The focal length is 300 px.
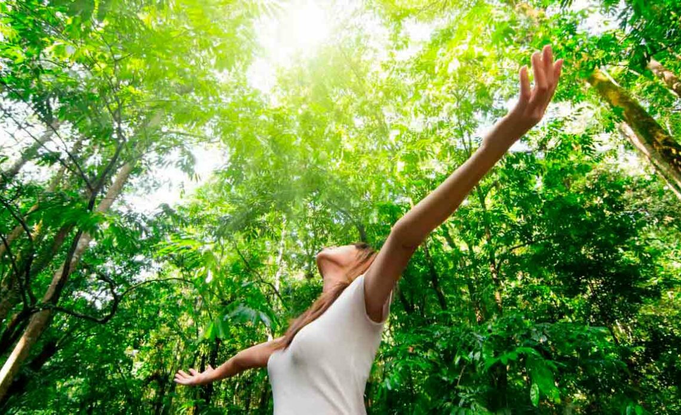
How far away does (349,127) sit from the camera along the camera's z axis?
583 cm

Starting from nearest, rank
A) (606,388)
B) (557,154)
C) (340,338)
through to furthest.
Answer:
(340,338)
(606,388)
(557,154)

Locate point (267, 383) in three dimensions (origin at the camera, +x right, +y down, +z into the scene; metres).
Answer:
(-1.72, 4.11, 7.07)

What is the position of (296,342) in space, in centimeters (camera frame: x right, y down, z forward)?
(-16, 49, 108)

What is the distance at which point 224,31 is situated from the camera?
273 cm

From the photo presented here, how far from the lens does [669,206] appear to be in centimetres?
718

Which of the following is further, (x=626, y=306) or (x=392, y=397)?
(x=626, y=306)

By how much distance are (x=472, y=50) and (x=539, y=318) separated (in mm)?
3702

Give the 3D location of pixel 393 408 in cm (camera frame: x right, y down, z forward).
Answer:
(60, 227, 340)

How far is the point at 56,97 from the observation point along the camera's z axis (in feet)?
10.0

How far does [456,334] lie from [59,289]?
328cm

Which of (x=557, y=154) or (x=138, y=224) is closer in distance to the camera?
(x=138, y=224)

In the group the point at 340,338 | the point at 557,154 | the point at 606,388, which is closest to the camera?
the point at 340,338

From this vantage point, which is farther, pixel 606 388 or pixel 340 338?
pixel 606 388

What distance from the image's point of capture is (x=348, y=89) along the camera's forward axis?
5.63 metres

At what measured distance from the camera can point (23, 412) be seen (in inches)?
348

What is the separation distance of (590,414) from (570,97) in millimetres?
4915

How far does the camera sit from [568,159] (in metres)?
4.61

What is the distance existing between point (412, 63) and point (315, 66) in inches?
64.5

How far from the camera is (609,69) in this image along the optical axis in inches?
265

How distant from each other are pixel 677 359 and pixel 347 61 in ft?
27.3

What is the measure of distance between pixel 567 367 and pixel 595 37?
3.70 metres

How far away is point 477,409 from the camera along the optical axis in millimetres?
2162
